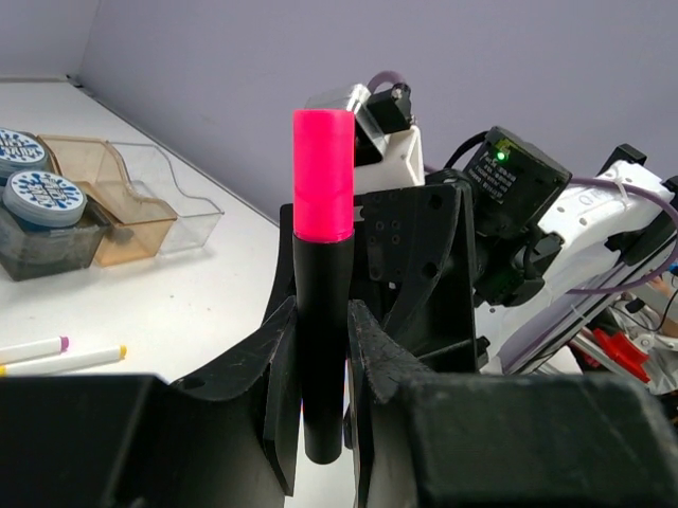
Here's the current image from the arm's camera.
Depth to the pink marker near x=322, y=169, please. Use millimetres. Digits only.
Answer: 103
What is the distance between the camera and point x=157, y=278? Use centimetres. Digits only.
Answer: 49.1
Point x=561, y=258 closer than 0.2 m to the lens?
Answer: nope
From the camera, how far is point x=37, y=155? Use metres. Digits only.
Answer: 0.421
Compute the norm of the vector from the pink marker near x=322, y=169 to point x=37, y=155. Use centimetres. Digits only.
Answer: 45.1
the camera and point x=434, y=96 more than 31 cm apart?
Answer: yep
